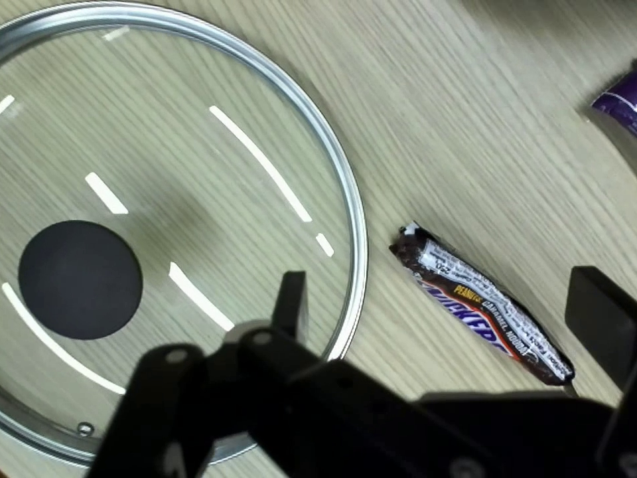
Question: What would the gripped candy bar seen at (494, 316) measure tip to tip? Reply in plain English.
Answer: About 126mm, I think.

